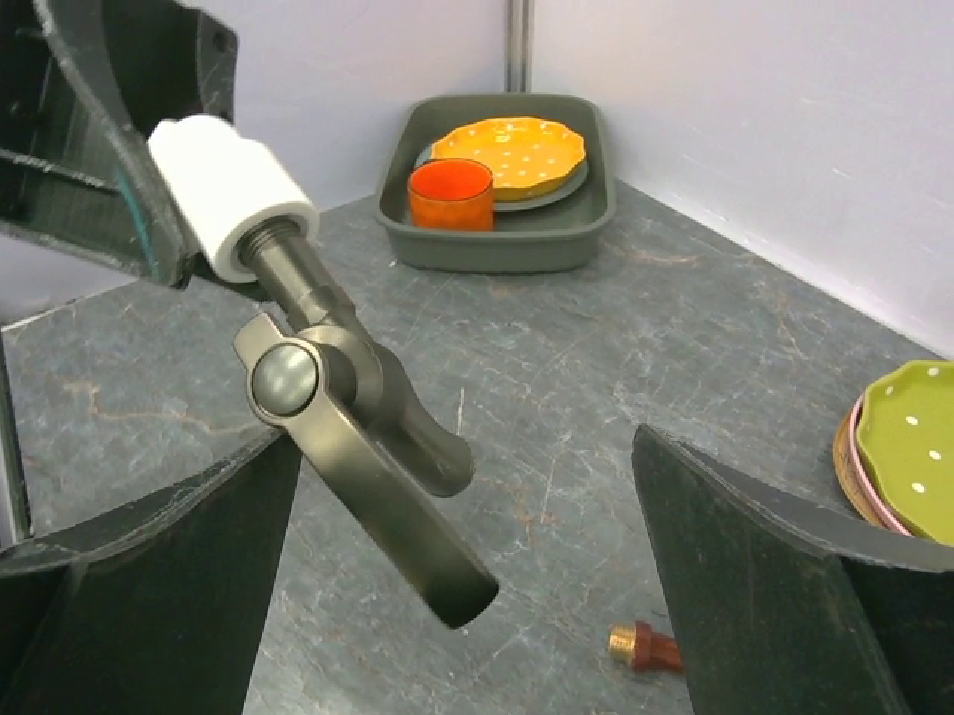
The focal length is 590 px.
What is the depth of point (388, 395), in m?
0.154
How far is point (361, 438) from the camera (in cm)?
12.8
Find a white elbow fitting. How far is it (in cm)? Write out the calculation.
Position in the image: (230, 185)
Edge pixels: (185, 217), (272, 153)
Span in pixels = sqrt((272 - 185)^2 + (217 - 153)^2) = 108 px
Physical span: about 3.5 cm
Depth = focal length * physical span / span in pixels = 590 * 3.5 / 108 = 19.1 cm
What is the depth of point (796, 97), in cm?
55.6
